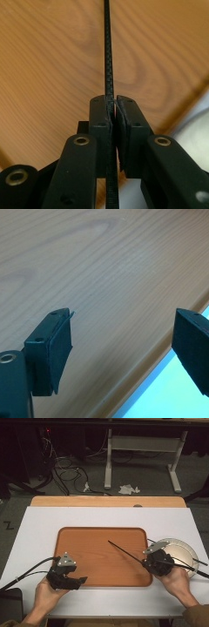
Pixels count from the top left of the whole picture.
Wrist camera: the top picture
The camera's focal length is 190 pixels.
Q: Length of the straight line joining the tray at (19, 65) and the spot at pixel (125, 185) in metres? Tell me briefly.
A: They're about 0.130 m apart.
Q: Identify the one closer to the camera: the spot at pixel (125, 185) or the spot at pixel (43, 26). Tell me briefly.
A: Should be the spot at pixel (125, 185).
Q: Which has more distance from the camera: the spot at pixel (89, 58) or the spot at pixel (18, 142)? Tell me briefly.
A: The spot at pixel (89, 58), it's more distant.
Q: Between the spot at pixel (26, 98) and the spot at pixel (43, 26), how far is it in metres? Tell me briefly.
A: Approximately 0.069 m.
Q: Verify: the spot at pixel (207, 99) has smaller depth from the camera than the spot at pixel (149, 154).
A: no
Q: Let me know the depth of the tray at (19, 65). Report lengths in metres. Tell me briefly.
A: Approximately 0.158 m.
Q: Is the gap between the camera and the spot at pixel (26, 98) smaller than 0.065 m?
A: no
